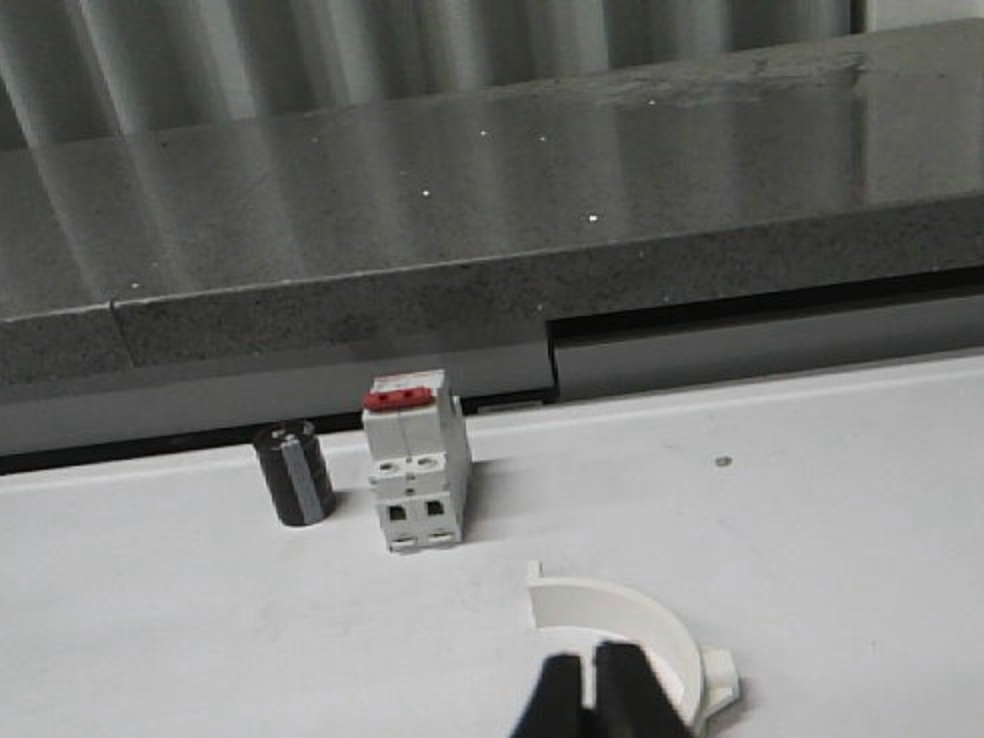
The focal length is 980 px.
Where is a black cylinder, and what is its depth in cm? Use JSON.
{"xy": [287, 449], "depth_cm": 47.2}
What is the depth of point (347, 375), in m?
0.563
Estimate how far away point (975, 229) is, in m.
0.512
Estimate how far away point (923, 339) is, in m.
0.564
